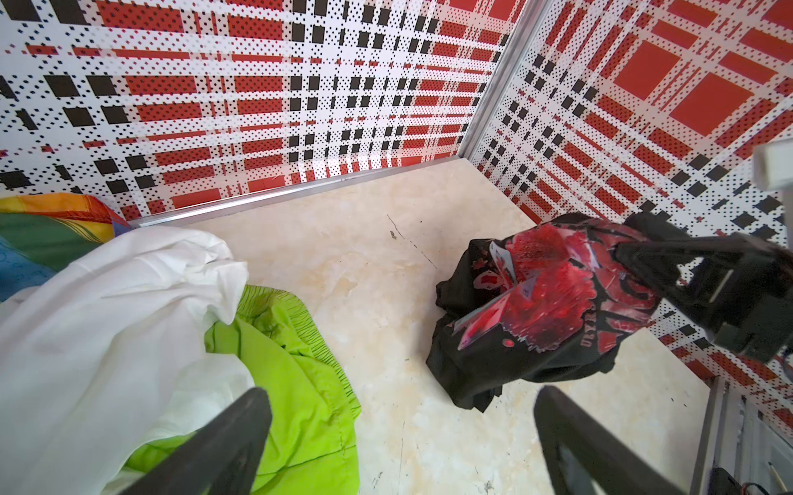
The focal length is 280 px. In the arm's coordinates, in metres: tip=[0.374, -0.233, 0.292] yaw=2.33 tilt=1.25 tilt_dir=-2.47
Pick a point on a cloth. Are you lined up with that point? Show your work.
Cloth: pixel (536, 308)
Going straight down, the gripper lands at: (335, 493)
Gap right in the picture ≈ 0.172 m
Gap up in the picture ≈ 0.125 m
Picture right, in the arm's axes = (cos(yaw), sin(yaw)) = (cos(2.33), sin(2.33)) = (-0.688, 0.725)
Picture up, in the arm's axes = (-sin(yaw), cos(yaw)) = (-0.725, -0.688)
Move = gap right · picture right + gap up · picture up = 0.172 · (-0.688, 0.725) + 0.125 · (-0.725, -0.688) = (-0.209, 0.039) m
New position = tip + move = (0.374, -0.233) + (-0.209, 0.039) = (0.165, -0.194) m
Distance to move = √((-0.209)² + 0.039²) = 0.213 m
Lined up (within 0.02 m)? 0.213 ≥ 0.02, so no
